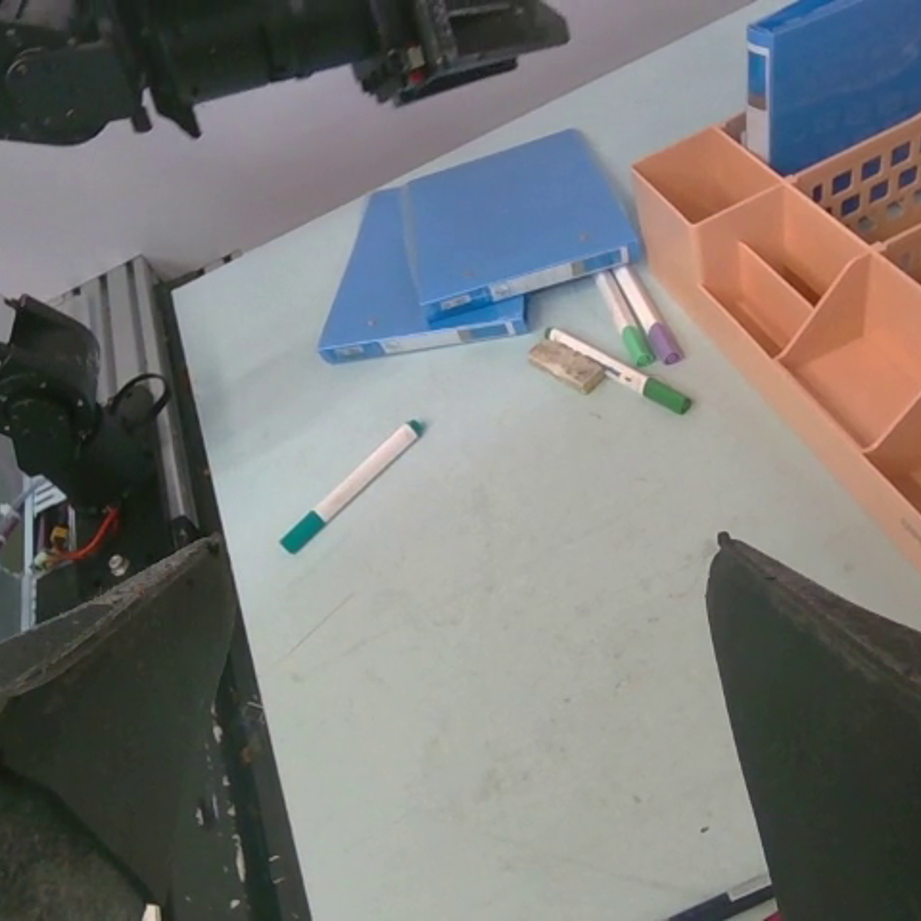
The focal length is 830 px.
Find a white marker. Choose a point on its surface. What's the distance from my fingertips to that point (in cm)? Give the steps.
Where the fingertips would meet: pixel (468, 555), depth ~ 14.9 cm
White marker: pixel (405, 436), depth ~ 56.6 cm
Forward = object depth - fingertip depth = 56.6 - 14.9 = 41.7 cm
Right of the fingertips ~ -4.7 cm
Down from the fingertips ~ -3.3 cm
Total distance = sqrt(forward**2 + right**2 + down**2) = sqrt(41.7**2 + (-4.7)**2 + (-3.3)**2) = 42.1 cm
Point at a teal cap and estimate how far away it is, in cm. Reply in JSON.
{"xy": [309, 526], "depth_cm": 54.4}
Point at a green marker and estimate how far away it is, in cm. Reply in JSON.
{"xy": [624, 321], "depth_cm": 57.2}
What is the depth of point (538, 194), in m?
0.666
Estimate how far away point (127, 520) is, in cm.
59.3
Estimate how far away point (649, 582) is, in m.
0.456
